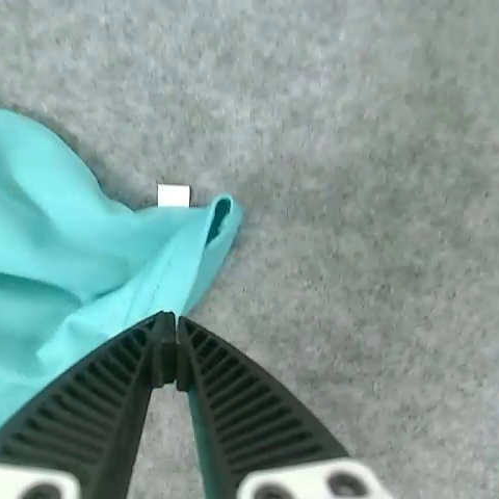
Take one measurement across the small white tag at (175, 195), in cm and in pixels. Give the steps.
Physical size ~ 1.5 cm
Endpoints: (157, 194), (191, 196)
Apparent size = sqrt((191 - 157)**2 + (196 - 194)**2) = 34 px
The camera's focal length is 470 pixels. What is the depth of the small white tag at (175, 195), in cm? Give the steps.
Depth = focal length * physical size / apparent size = 470 * 1.5 / 34 = 20.7 cm
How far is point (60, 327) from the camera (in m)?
0.193
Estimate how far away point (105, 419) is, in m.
0.088
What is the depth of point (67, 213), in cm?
18.0
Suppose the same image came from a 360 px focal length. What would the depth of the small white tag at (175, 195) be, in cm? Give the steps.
Depth = focal length * physical size / apparent size = 360 * 1.5 / 34 = 15.9 cm
